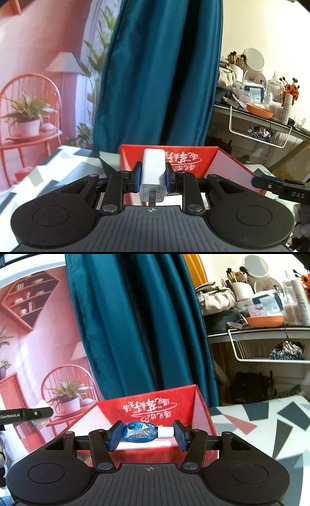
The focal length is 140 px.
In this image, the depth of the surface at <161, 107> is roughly 479 mm.
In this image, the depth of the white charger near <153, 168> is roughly 122 mm.
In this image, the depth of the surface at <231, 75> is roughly 604 mm.
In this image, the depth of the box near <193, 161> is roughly 406 mm.
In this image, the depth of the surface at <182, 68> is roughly 461 mm.
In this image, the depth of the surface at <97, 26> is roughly 717 mm.
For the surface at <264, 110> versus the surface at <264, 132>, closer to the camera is the surface at <264, 110>.
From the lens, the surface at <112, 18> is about 777 mm away.
